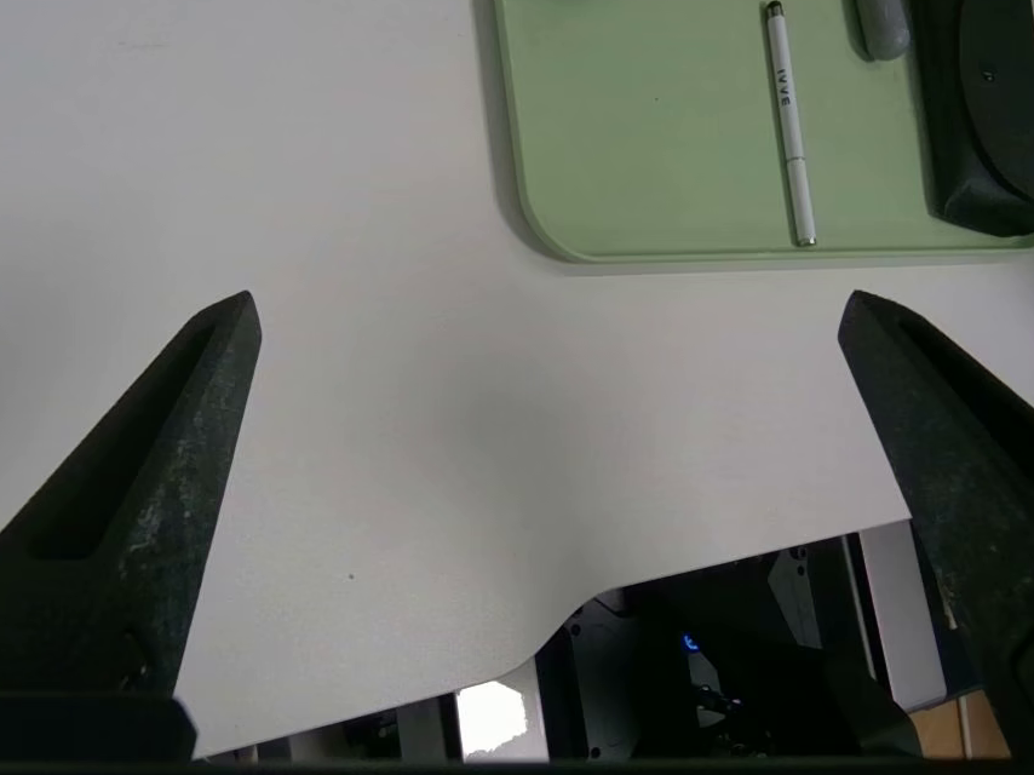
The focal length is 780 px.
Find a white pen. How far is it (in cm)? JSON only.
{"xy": [774, 9], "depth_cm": 42.1}
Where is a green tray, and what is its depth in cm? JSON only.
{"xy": [635, 57], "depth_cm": 38.6}
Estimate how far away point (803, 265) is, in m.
0.414
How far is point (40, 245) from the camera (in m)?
0.272
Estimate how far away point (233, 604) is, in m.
0.281
